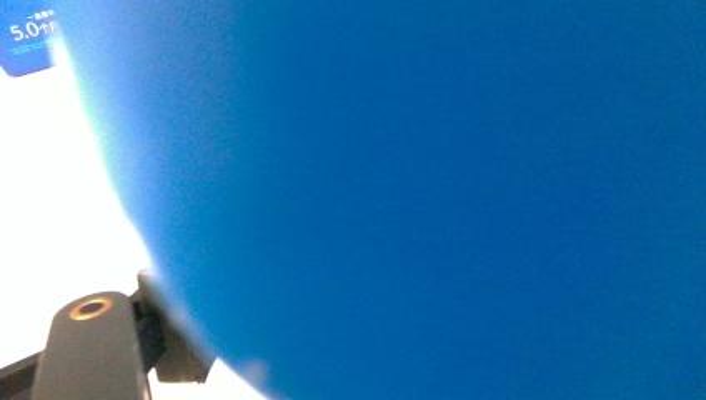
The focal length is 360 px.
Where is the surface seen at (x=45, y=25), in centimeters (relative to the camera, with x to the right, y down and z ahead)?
(-23.6, -13.4, 27.8)

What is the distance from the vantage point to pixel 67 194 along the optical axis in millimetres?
207

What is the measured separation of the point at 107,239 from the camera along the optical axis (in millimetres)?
187

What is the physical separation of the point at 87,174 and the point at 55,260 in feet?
0.201

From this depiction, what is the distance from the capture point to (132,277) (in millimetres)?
173

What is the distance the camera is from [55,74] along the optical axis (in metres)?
0.289

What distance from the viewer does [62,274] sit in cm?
17.4

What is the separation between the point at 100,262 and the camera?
0.178 metres

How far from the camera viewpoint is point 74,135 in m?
0.240

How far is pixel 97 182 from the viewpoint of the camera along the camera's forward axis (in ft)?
0.699

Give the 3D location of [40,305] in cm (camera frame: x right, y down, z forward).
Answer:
(-14.2, 4.8, 16.3)

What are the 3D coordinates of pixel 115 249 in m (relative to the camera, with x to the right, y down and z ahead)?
(-0.121, 0.025, 0.183)

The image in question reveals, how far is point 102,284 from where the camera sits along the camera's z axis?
0.170 m
